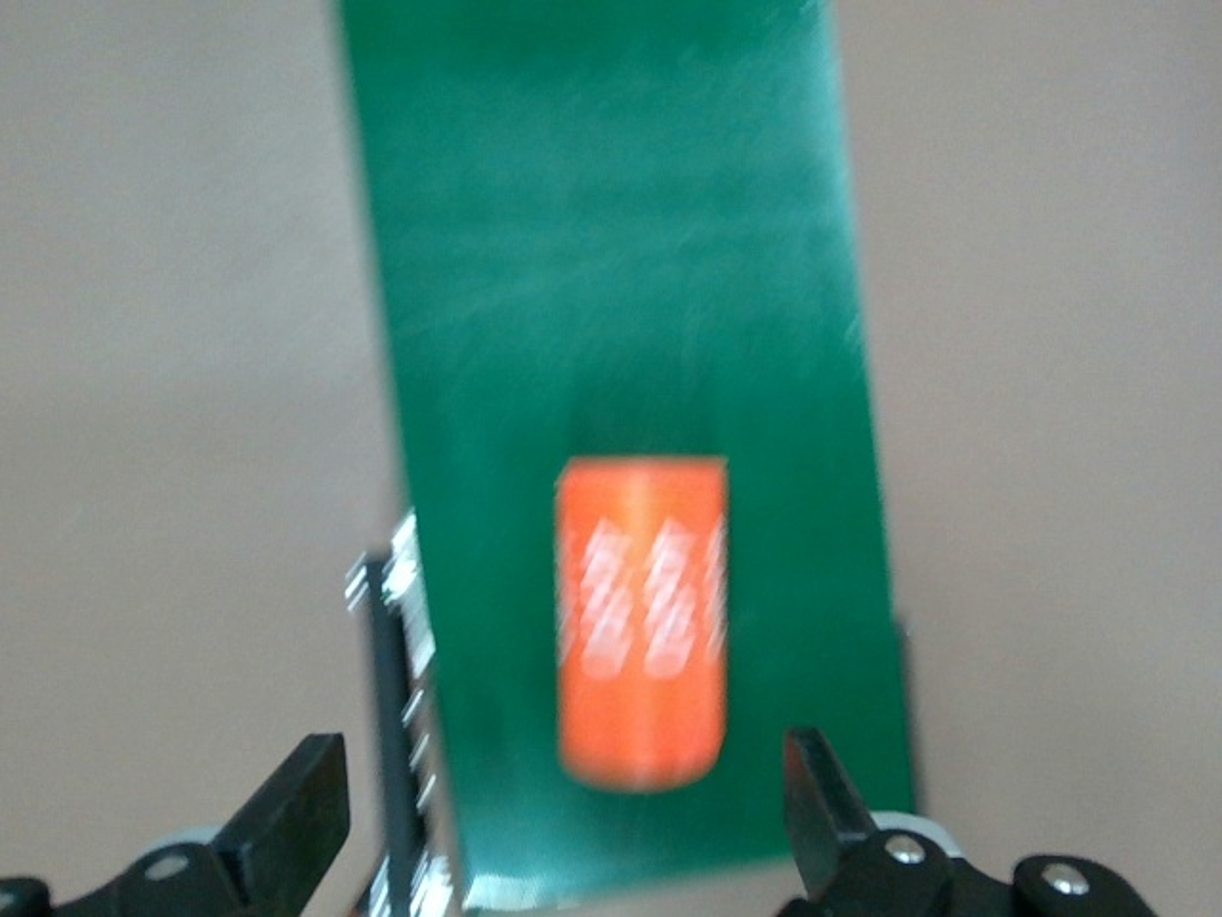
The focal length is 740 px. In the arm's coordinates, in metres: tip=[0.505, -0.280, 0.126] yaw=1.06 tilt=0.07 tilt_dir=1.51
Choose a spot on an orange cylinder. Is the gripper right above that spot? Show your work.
Orange cylinder: pixel (642, 621)
Going straight down, the gripper lands at: (570, 681)
Error right in the image: about 0.020 m
Error up in the image: about 0.018 m
Image right, in the arm's axes = (cos(yaw), sin(yaw)) = (cos(1.06), sin(1.06)) = (0.489, 0.872)
Image up, in the arm's axes = (-sin(yaw), cos(yaw)) = (-0.872, 0.489)
Move = error right * image right + error up * image up = 0.020 * (0.489, 0.872) + 0.018 * (-0.872, 0.489) = (-0.006, 0.026) m
New position = tip + move = (0.505, -0.280) + (-0.006, 0.026) = (0.499, -0.254) m
Distance to move = sqrt((-0.006)^2 + 0.026^2) = 0.027 m
Lined up (within 0.02 m)? 0.027 >= 0.02, so no
